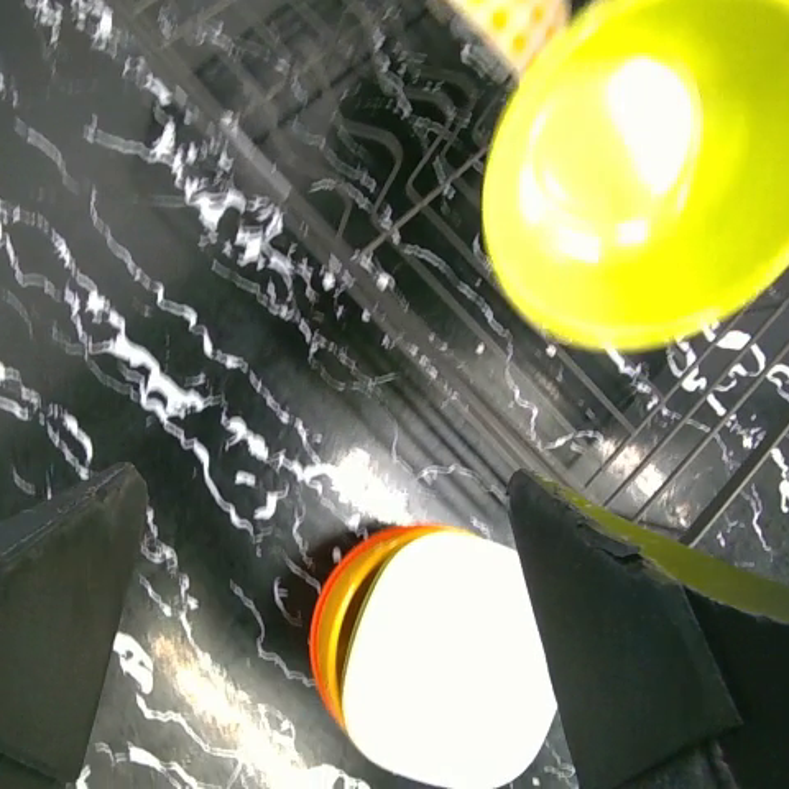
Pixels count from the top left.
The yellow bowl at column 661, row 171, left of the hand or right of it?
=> Right
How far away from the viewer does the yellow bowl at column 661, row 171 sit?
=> 22.7 centimeters
